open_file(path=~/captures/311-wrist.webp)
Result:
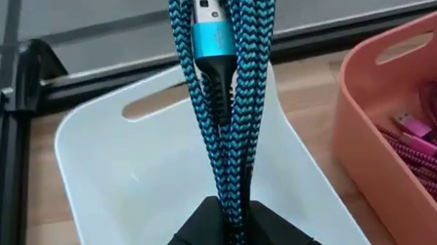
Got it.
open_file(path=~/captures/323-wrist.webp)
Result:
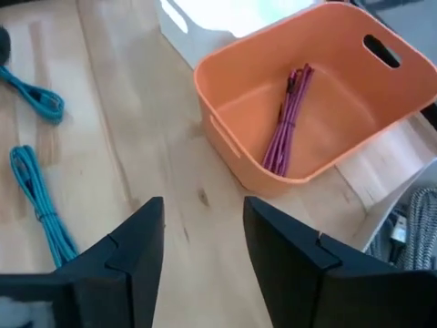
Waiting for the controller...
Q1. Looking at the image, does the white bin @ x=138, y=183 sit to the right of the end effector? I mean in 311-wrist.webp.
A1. No.

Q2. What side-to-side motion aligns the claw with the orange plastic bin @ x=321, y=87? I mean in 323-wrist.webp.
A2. Right 154 mm.

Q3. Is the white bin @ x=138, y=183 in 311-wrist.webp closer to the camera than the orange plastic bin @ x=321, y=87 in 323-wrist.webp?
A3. Yes.

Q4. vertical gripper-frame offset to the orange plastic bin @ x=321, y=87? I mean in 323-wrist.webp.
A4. Up 16 mm.

